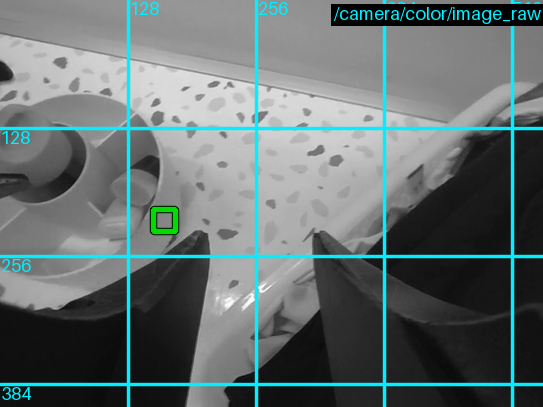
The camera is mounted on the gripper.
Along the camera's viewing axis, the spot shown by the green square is 0.275 m out.
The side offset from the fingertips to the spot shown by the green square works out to 0.075 m to the left.
